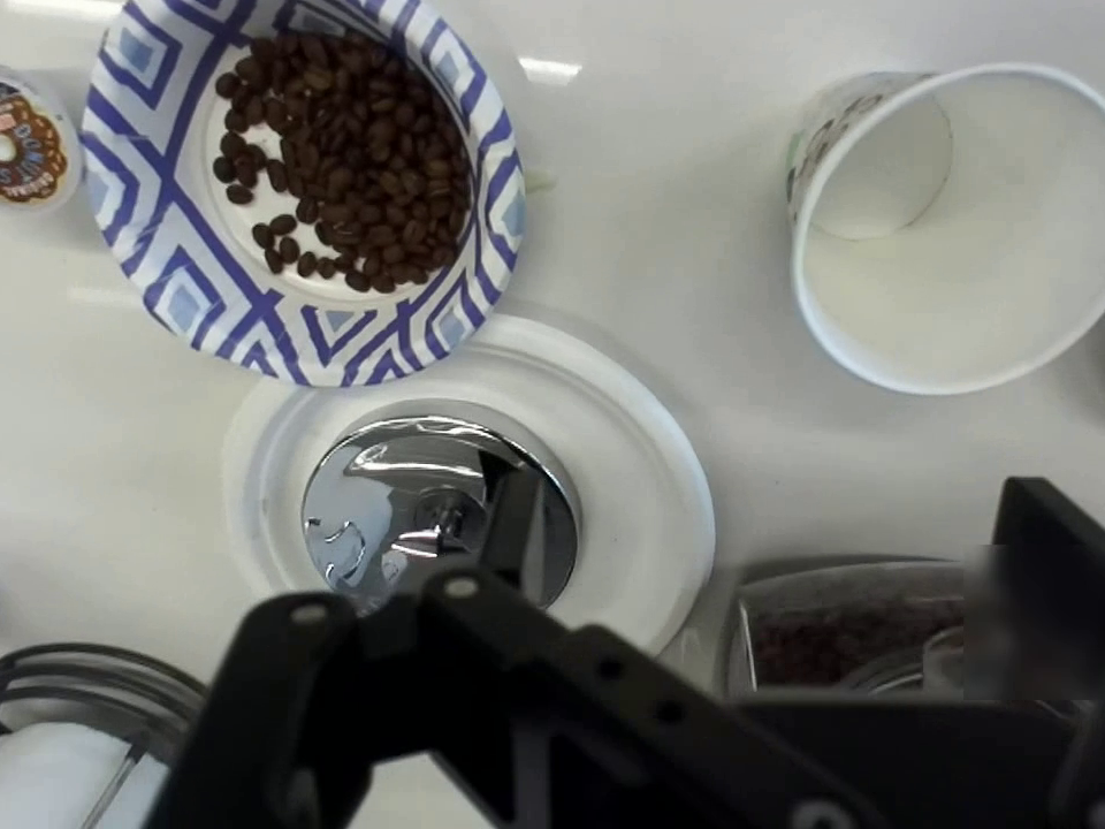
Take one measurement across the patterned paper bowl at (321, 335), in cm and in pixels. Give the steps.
Actual span ≈ 14.9 cm
Opposite edges: (90, 193), (524, 193)
Span in the image = 524 − 90 = 434 px
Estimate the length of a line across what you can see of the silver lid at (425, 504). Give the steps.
Actual span ≈ 12.5 cm
Opposite edges: (301, 510), (573, 499)
Span in the image = √((573 − 301)² + (510 − 499)²) = 272 px
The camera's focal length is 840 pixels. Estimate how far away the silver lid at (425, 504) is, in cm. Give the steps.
Distance = focal length × actual span / span in the image = 840 × 12.5 / 272 = 38.6 cm
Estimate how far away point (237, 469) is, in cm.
37.1
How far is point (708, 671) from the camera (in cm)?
43.9
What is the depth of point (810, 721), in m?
0.091
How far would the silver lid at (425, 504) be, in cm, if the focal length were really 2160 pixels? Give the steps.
Distance = focal length × actual span / span in the image = 2160 × 12.5 / 272 = 99.3 cm
